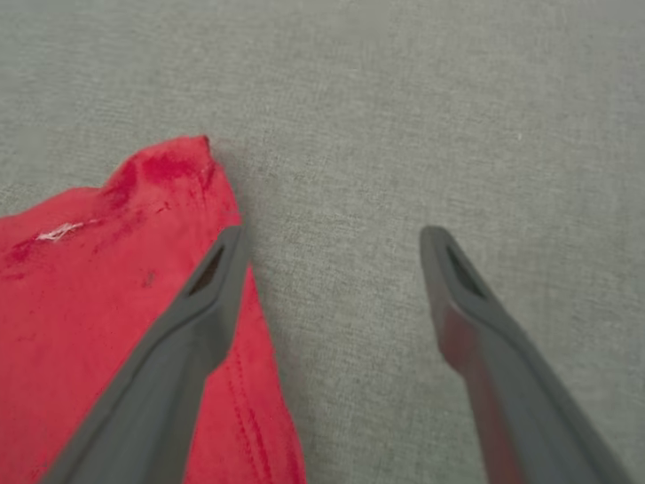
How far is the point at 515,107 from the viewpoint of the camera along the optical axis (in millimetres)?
211

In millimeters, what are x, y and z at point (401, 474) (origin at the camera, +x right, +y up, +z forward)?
(28, -81, 156)

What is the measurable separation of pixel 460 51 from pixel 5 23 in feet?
0.878

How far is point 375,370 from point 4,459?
135mm

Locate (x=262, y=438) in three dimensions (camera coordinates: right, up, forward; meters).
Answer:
(-0.021, -0.069, 0.158)

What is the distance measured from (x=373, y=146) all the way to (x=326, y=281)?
0.069 m

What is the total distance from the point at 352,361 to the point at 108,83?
0.188m

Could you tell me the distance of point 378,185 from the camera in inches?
7.67

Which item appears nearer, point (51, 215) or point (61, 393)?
point (61, 393)

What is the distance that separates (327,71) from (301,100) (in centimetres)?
2.4

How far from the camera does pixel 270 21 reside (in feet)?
0.793

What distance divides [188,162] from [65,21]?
5.68 inches

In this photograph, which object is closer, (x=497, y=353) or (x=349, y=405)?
(x=497, y=353)

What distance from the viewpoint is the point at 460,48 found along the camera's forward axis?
0.752ft

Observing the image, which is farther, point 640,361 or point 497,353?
point 640,361

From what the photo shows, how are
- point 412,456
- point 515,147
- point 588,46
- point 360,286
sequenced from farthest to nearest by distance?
point 588,46, point 515,147, point 360,286, point 412,456

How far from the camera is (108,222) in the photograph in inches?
7.44

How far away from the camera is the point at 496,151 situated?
201 mm

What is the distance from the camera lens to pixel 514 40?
9.14 inches

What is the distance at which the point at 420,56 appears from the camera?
0.745 feet

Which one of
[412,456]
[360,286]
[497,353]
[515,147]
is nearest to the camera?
[497,353]

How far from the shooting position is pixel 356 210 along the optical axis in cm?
19.1

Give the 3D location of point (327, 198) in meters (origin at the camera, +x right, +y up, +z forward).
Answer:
(0.003, 0.020, 0.193)
